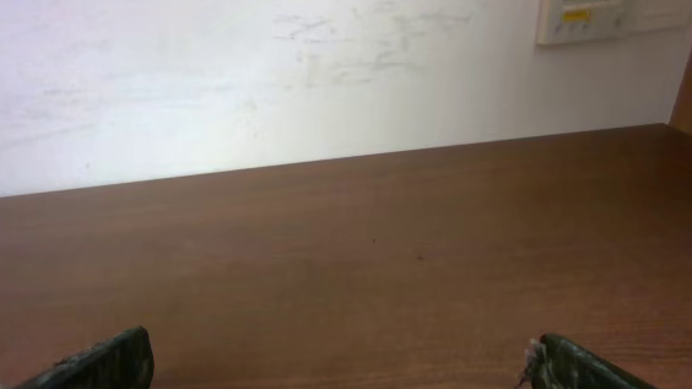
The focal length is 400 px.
Tell me whether pixel [44, 232] is closer to the camera than pixel [177, 295]. Return a boolean.
Answer: false
depth of pixel [580, 85]
Answer: 0.604 metres
Quick one: pixel [670, 228] nearer the lens than pixel [530, 81]? Return a boolean.
Answer: true
How far do you reckon pixel [177, 295] is from pixel [580, 85]?
Answer: 0.624 metres
Find the depth of pixel [84, 54].
Answer: 0.532 metres
What is the direct line distance between pixel [670, 228] and pixel [530, 81]?
Answer: 0.288 metres
Please tell me the depth of pixel [596, 160] as seen from the camera.
Answer: 0.545 metres
So how far is pixel [596, 160] from pixel [84, 54]?
Answer: 0.709 metres
